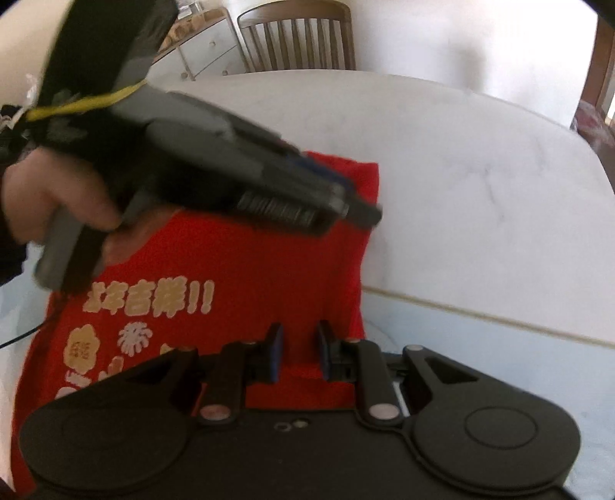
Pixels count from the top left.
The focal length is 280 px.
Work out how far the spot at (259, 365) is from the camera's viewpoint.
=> Its depth is about 9.0 centimetres.
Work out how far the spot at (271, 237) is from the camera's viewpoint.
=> Its depth is about 20.1 centimetres.
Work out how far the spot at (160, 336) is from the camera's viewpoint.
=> Its depth is about 19.0 centimetres.
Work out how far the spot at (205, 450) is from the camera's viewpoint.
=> Its depth is about 4.4 centimetres.
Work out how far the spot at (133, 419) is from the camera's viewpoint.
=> Its depth is about 4.8 centimetres.
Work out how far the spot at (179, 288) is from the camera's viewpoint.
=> Its depth is about 20.5 centimetres.
